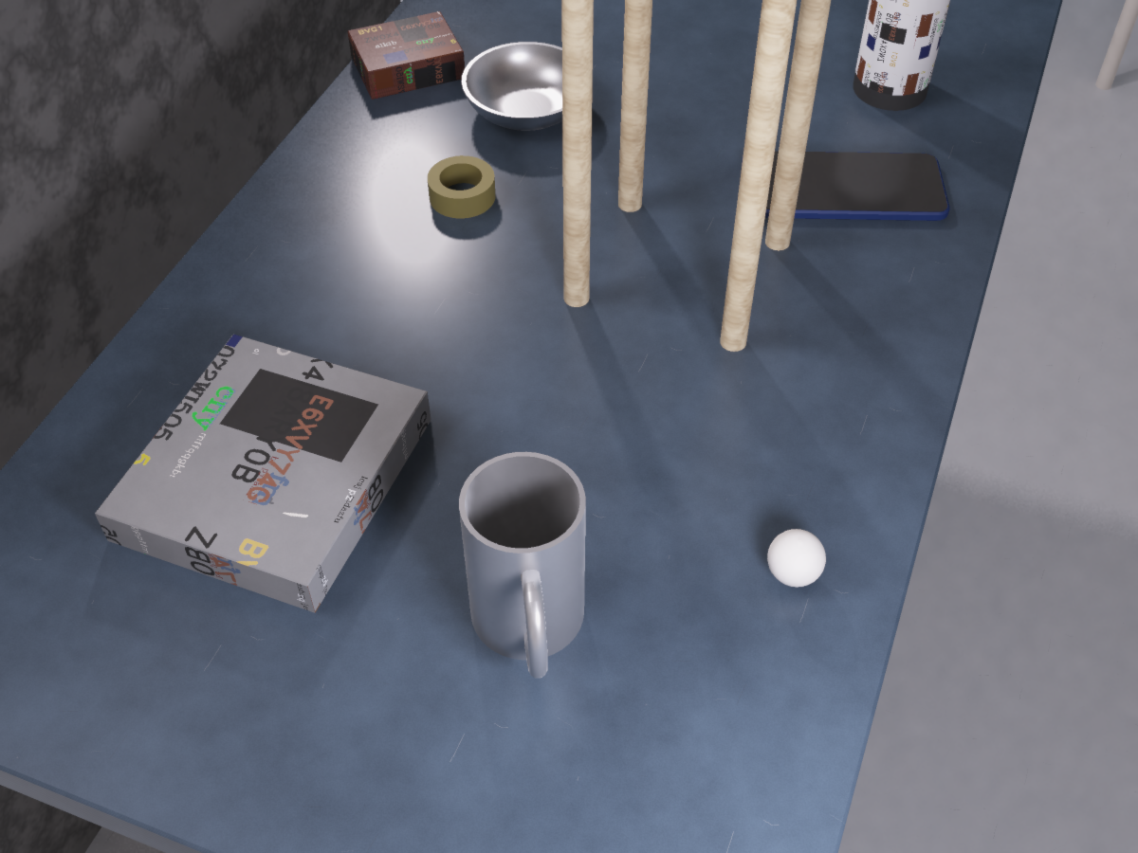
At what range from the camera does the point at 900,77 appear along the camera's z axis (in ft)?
3.395

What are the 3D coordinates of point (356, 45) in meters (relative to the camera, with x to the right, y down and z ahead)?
(-0.175, -0.314, 1.073)

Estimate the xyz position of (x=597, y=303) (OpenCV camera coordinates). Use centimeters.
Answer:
(2.0, -8.6, 91.5)

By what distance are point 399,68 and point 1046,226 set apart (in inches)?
56.42

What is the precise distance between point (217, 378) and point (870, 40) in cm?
57.3

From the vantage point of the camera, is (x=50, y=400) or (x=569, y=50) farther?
(x=50, y=400)

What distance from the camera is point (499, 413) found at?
33.45 inches

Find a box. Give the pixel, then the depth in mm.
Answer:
[406,55], 1064 mm

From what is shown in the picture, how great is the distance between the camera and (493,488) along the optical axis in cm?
70.5

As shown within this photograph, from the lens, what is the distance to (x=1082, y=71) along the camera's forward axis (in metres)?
2.433

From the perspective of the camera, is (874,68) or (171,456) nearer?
(171,456)

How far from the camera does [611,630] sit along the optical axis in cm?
74.4

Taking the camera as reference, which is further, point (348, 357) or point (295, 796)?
point (348, 357)

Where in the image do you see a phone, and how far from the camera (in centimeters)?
(869, 187), 98.4 centimeters

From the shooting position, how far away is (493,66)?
1069 millimetres

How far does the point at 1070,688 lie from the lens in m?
1.599

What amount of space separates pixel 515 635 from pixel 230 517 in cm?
18.5

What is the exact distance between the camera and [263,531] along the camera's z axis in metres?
0.753

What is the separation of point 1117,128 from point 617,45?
1536 mm
